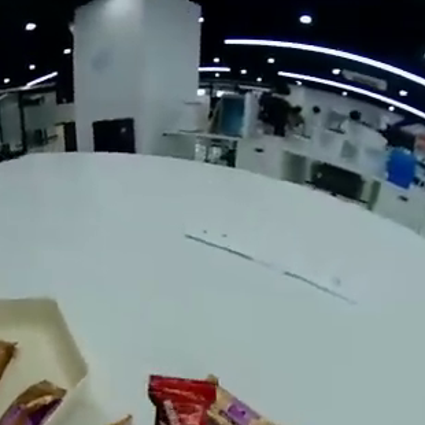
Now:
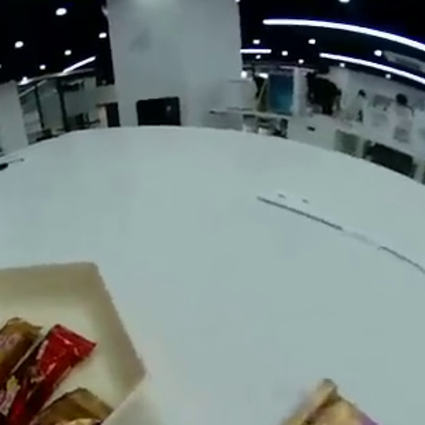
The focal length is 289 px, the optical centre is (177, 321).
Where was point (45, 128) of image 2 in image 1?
[4, 143]
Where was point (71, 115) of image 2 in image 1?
[30, 131]
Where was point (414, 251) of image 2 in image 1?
[320, 273]
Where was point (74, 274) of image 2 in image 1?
[40, 308]
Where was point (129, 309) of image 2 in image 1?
[79, 330]
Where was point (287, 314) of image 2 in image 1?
[191, 332]
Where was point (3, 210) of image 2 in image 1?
out of view
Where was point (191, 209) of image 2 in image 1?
[129, 247]
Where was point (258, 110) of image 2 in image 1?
[209, 132]
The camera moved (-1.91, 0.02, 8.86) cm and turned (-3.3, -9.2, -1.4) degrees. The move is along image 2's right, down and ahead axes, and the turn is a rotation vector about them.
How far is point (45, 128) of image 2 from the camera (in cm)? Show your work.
In image 1: (4, 143)
Lens distortion: too large to triangulate
Estimated depth ≈ 465.4 cm
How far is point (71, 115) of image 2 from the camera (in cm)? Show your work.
In image 1: (30, 131)
Lens distortion: too large to triangulate
Estimated depth ≈ 454.4 cm
